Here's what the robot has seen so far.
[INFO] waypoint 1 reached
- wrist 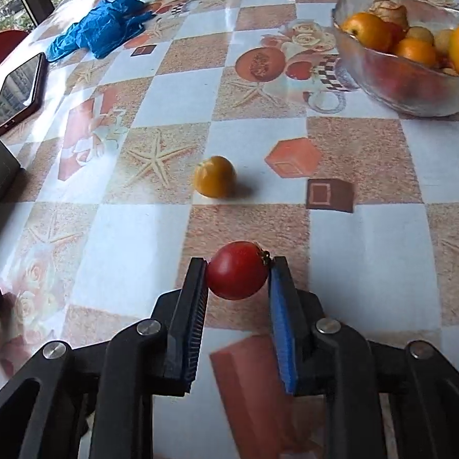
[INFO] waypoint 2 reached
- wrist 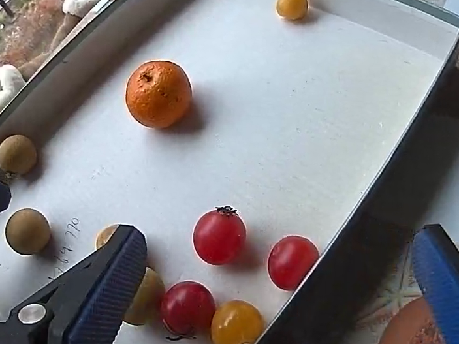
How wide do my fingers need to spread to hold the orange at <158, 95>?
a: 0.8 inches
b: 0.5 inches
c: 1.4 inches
c: 1.4 inches

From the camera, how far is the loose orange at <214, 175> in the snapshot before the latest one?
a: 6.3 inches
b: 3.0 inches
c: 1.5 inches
a: 6.3 inches

